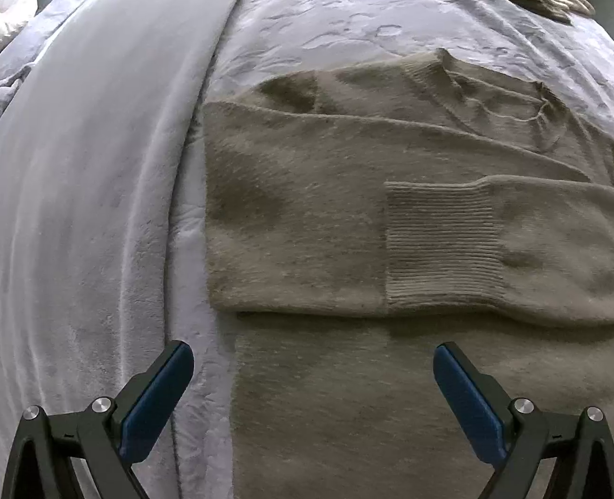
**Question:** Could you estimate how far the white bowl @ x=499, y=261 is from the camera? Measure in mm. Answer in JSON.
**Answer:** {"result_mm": null}

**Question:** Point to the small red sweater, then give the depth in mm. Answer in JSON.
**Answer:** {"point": null, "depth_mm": null}

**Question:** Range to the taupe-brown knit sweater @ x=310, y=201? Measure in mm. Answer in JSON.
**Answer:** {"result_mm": 190}

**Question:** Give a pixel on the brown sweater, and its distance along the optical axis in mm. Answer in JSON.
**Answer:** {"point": [404, 230], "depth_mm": 179}

